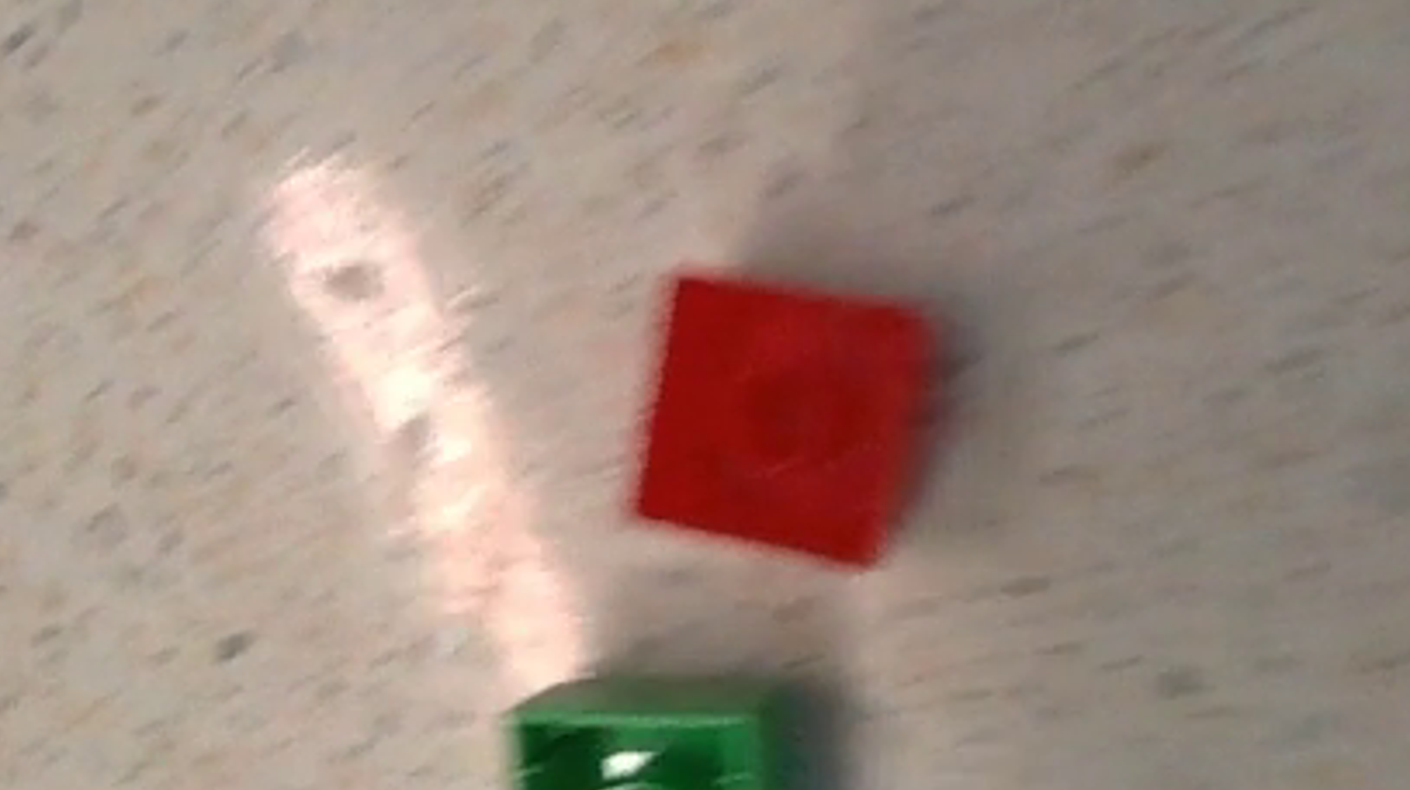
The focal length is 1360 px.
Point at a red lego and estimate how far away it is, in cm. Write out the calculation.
Position in the image: (795, 389)
Edges: (656, 393), (915, 442)
Apparent size = sqrt((915 - 656)^2 + (442 - 393)^2) = 264 px
True size: about 3.2 cm
Distance from the camera = focal length * true size / apparent size = 1360 * 3.2 / 264 = 16.5 cm
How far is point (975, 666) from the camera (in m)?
0.181
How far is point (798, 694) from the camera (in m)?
0.186
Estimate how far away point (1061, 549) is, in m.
0.178
